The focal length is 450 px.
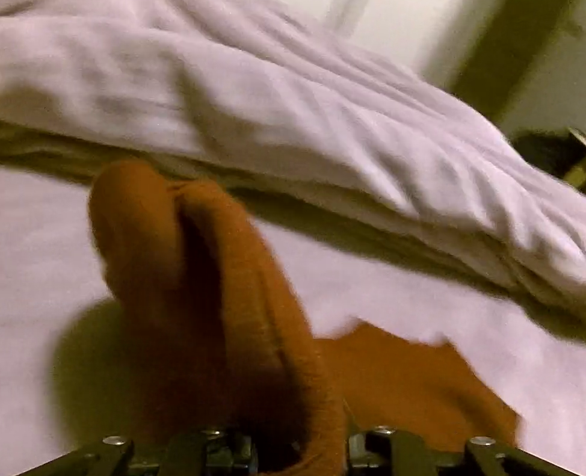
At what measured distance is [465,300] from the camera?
51.8 cm

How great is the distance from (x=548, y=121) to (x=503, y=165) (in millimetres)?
2182

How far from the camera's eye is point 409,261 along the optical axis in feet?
1.78

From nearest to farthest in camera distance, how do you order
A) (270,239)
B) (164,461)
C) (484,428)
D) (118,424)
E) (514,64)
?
(164,461) < (118,424) < (484,428) < (270,239) < (514,64)

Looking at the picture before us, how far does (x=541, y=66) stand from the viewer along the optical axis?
250.0 centimetres

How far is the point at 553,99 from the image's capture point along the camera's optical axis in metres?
2.35

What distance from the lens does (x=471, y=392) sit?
363 millimetres

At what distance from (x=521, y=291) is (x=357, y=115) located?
336 millimetres

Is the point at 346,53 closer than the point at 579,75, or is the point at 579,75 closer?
the point at 346,53

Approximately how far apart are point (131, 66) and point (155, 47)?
30 mm

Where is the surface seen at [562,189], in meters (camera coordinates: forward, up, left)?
(0.639, 0.093, -0.436)

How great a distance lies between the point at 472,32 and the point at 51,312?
3737 millimetres

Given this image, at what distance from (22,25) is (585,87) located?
2698 mm

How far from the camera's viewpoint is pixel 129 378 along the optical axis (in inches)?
11.11

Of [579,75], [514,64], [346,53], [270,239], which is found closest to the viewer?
[270,239]

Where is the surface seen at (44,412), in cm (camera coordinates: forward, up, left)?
(23.4, -10.3, 15.6)

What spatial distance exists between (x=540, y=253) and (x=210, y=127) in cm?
42.6

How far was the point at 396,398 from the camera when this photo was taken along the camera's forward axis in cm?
33.7

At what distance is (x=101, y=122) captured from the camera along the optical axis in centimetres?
40.7

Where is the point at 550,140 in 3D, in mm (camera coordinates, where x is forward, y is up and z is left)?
(2123, 572, -1377)

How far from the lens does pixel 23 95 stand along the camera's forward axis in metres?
0.37

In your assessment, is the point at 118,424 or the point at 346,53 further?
the point at 346,53

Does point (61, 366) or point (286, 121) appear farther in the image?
point (286, 121)
